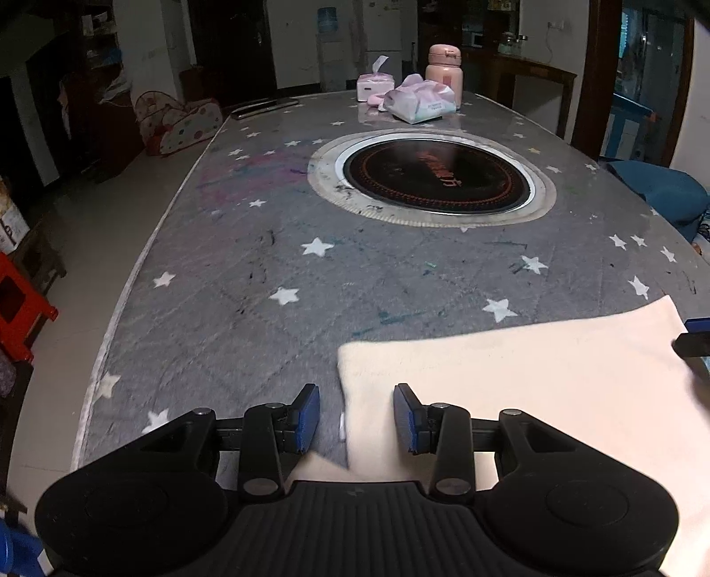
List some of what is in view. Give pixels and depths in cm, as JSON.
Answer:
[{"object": "cloth", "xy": [510, 391], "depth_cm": 16.6}]

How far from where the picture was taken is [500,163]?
39.8cm

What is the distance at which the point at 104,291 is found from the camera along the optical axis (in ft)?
4.226

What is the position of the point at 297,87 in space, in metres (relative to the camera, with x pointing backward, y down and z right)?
(-3.688, -3.055, -0.819)

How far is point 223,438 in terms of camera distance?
0.092 m

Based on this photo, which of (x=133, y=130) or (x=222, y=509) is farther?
(x=133, y=130)

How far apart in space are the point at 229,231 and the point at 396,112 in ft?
1.323

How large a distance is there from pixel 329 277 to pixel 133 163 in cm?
366.6

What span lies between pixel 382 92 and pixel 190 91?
3770mm

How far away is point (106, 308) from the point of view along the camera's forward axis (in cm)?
120.5

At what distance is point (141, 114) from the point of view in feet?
8.697

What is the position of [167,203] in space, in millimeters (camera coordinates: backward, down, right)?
(-1824, -715, -1249)

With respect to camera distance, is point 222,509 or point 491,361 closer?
point 222,509

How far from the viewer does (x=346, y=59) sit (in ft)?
11.282

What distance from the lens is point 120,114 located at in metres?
2.360

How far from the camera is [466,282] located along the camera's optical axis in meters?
0.234

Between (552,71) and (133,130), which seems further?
(133,130)

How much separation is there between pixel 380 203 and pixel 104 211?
2.651 m
